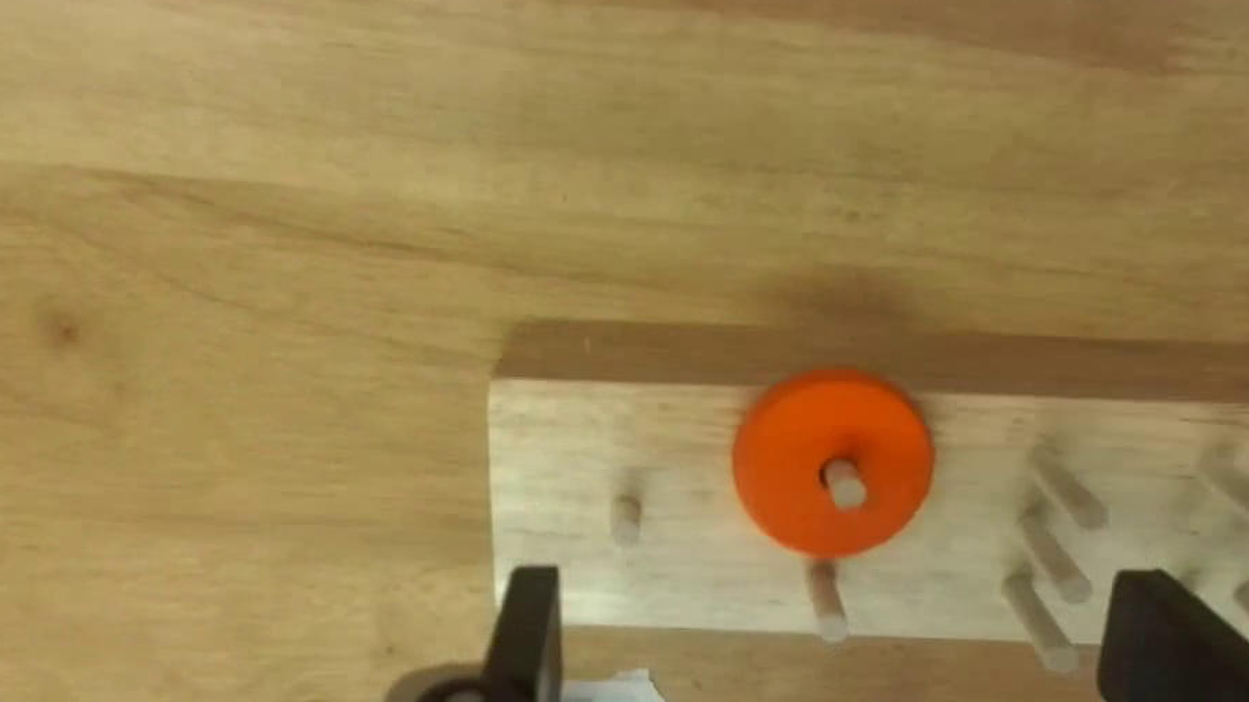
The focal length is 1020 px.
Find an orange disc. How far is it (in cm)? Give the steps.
Position in the image: (795, 459)
Edges: (745, 506), (920, 418)
Size in the image = sqrt((920 - 745)^2 + (506 - 418)^2) = 196 px
Actual size: about 3.5 cm
Depth = focal length * actual size / size in the image = 1020 * 3.5 / 196 = 18.2 cm
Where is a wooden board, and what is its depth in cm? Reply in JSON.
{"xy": [705, 550], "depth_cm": 20.8}
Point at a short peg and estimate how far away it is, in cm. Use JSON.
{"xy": [625, 521], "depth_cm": 20.1}
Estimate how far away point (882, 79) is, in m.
0.181
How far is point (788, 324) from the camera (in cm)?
19.9
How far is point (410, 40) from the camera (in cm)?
18.1
